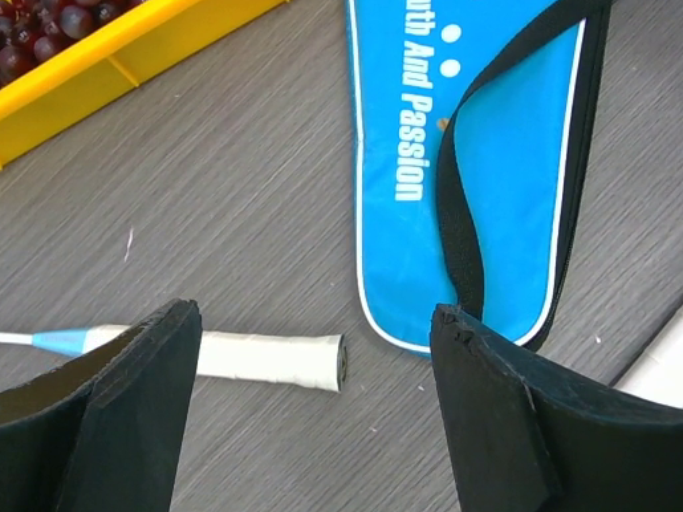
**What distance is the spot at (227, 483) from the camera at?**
Close to 294 millimeters.

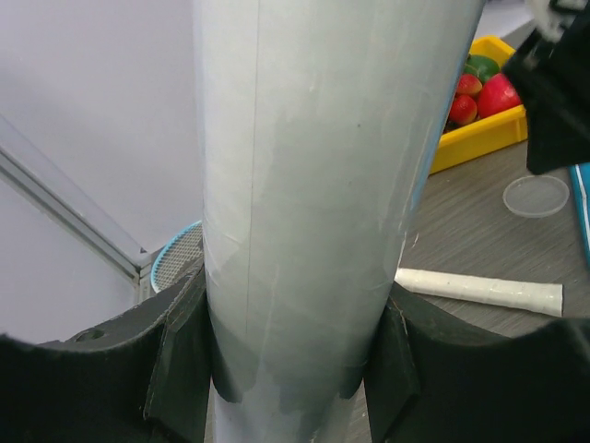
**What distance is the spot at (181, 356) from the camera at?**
Close to 86 millimeters.

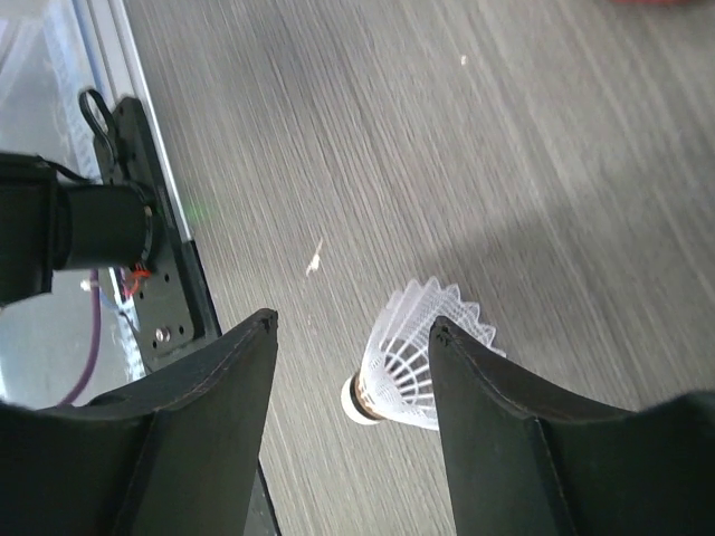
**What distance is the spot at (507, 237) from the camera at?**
Close to 184 millimeters.

